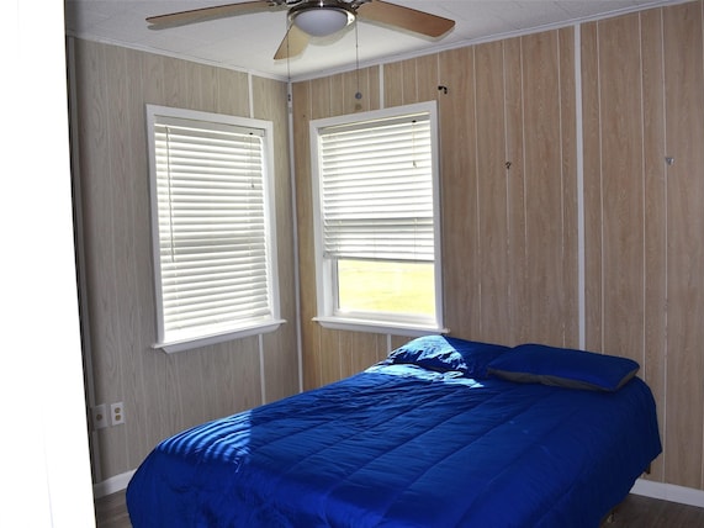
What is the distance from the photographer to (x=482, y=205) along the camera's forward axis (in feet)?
12.6

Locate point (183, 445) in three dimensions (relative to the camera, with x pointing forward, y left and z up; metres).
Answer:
(2.58, 0.68, -0.73)

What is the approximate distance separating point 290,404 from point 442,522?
1283 mm

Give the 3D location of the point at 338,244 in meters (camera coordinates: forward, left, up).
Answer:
(4.58, 0.10, 0.14)

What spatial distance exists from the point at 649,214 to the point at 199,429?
2.42 metres

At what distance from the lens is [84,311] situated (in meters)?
3.45

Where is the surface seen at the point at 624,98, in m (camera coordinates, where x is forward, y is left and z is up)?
(3.32, -1.40, 0.85)

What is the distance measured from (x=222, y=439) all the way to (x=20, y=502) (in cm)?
223

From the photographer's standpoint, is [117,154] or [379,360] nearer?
[117,154]

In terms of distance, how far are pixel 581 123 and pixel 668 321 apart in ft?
3.69

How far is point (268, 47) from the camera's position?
385 cm

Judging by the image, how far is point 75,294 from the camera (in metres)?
0.47

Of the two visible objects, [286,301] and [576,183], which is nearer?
[576,183]

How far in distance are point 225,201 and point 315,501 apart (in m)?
2.56

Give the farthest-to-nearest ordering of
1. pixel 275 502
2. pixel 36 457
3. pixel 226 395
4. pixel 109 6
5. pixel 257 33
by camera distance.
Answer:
1. pixel 226 395
2. pixel 257 33
3. pixel 109 6
4. pixel 275 502
5. pixel 36 457

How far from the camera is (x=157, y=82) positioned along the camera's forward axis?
3.84 m

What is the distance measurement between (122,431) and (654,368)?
2922 mm

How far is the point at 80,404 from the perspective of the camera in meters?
0.47

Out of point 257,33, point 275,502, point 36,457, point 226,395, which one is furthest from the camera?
point 226,395

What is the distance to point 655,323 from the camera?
3289mm

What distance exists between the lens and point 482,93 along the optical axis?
3.81 m

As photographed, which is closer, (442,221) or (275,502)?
(275,502)

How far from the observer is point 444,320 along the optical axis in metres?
4.05
